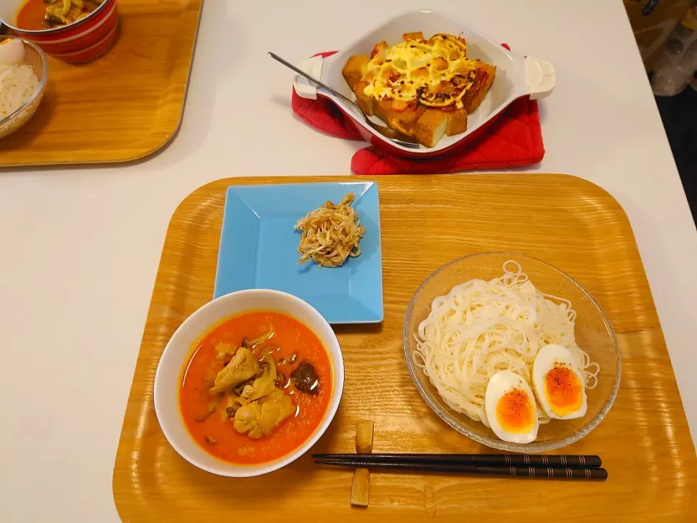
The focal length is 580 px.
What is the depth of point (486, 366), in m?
0.45
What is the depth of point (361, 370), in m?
0.48
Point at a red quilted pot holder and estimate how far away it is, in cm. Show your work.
Location: (479, 155)
Edges: (294, 111), (542, 148)
Apparent span = sqrt((542 - 294)**2 + (148 - 111)**2) = 251 px
Actual span ~ 25.3 cm
Distance = focal length * actual span / apparent span = 580 * 25.3 / 251 = 58.5 cm
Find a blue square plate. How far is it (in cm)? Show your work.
Location: (279, 256)
Edges: (223, 219), (382, 282)
Apparent span = sqrt((382 - 223)**2 + (282 - 219)**2) = 171 px
Actual span ~ 15.4 cm
Distance = focal length * actual span / apparent span = 580 * 15.4 / 171 = 52.2 cm
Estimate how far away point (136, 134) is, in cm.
62.6
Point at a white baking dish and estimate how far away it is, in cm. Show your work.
Location: (478, 47)
Edges: (295, 78), (552, 78)
Apparent span = 552 - 295 = 257 px
Actual span ~ 26.4 cm
Distance = focal length * actual span / apparent span = 580 * 26.4 / 257 = 59.6 cm
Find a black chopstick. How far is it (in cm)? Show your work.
Location: (474, 469)
Edges: (315, 460), (607, 476)
Apparent span = sqrt((607 - 315)**2 + (476 - 460)**2) = 292 px
Actual span ~ 21.5 cm
Distance = focal length * actual span / apparent span = 580 * 21.5 / 292 = 42.7 cm
